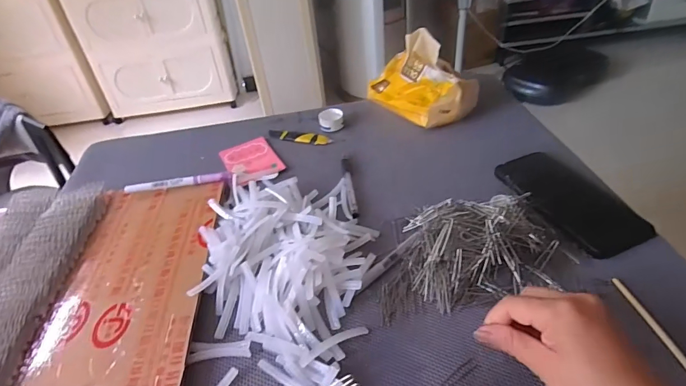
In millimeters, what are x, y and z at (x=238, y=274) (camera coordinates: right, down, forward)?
(-106, 82, 422)

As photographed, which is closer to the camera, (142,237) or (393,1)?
(142,237)

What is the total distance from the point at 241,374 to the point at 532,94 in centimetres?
227.3

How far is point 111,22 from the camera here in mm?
2043

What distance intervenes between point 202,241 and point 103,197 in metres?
0.183

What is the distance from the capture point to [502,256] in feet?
1.295

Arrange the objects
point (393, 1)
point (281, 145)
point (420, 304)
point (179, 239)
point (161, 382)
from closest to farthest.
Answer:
point (161, 382) → point (420, 304) → point (179, 239) → point (281, 145) → point (393, 1)

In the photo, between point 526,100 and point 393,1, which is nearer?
point 393,1

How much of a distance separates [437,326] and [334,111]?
0.381m

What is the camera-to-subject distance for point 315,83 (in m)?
1.900

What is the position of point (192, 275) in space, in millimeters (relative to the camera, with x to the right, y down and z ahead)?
(-153, 84, 423)

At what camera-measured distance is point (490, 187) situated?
491 millimetres

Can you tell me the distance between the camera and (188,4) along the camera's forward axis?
2.031m

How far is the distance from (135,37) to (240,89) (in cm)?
59.1

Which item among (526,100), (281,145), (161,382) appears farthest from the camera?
(526,100)

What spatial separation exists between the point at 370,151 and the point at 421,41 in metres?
0.188

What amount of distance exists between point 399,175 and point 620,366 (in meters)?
0.327

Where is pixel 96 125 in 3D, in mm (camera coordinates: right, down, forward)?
(-1396, -382, 2351)

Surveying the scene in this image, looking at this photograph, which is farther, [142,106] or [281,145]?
[142,106]

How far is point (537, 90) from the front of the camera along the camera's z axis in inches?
87.31

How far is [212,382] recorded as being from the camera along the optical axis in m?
0.353

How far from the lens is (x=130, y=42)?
2.107 m

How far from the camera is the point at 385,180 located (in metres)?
0.529
